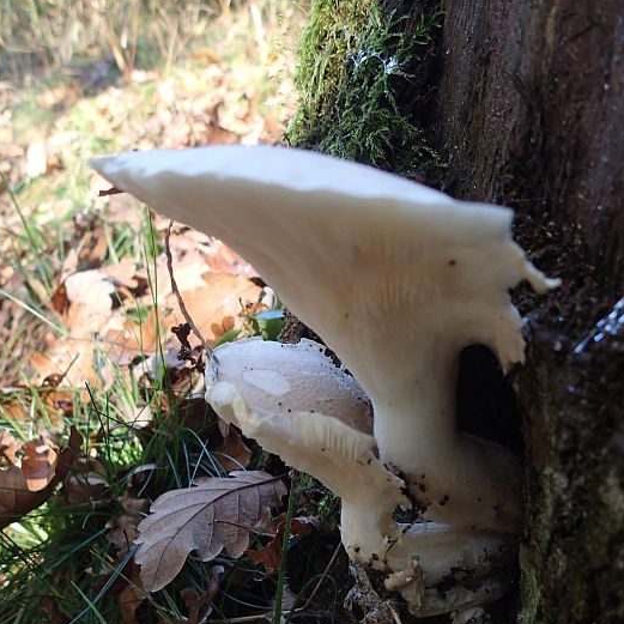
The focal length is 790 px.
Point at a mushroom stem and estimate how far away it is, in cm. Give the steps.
Pixel: (456, 453)
Opposite edges: (391, 383), (514, 532)
Apparent span = √((514 − 391)² + (532 − 383)²) = 193 px
Physical span ≈ 6.8 cm
Depth = focal length × physical span ÷ apparent span = 790 × 6.8 ÷ 193 = 27.8 cm
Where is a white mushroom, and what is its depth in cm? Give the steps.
Pixel: (369, 294)
Opposite edges: (225, 146), (520, 506)
Apparent span = √((520 − 225)² + (506 − 146)²) = 465 px
Physical span ≈ 13.8 cm
Depth = focal length × physical span ÷ apparent span = 790 × 13.8 ÷ 465 = 23.4 cm
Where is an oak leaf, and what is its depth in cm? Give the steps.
Pixel: (203, 522)
Opposite edges: (135, 561), (279, 478)
Apparent span = √((279 − 135)² + (561 − 478)²) = 166 px
Physical span ≈ 8.3 cm
Depth = focal length × physical span ÷ apparent span = 790 × 8.3 ÷ 166 = 39.5 cm
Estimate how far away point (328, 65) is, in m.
0.40
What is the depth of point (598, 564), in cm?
22.9
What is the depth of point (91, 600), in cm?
41.1
